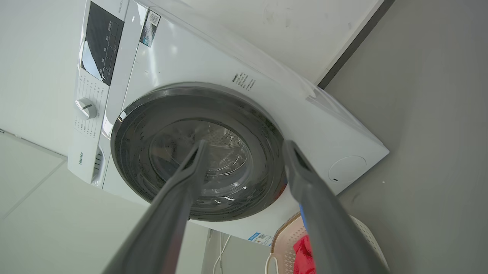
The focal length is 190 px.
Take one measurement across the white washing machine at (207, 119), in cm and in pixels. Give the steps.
True span ≈ 82.5 cm
Endpoints: (77, 74), (363, 173)
Apparent span = √((363 − 77)² + (173 − 74)²) = 303 px
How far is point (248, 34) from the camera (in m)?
0.91
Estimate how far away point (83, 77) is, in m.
0.44
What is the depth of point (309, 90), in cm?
62.0
